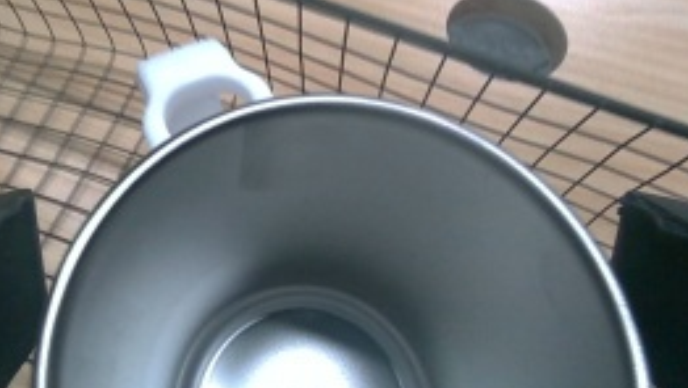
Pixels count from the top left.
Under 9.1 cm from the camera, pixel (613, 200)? No.
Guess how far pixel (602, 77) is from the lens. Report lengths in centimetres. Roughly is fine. The camera is 24 cm from pixel (602, 77).
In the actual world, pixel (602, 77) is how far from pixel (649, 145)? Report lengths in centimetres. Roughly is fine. Best guess: 3 cm.
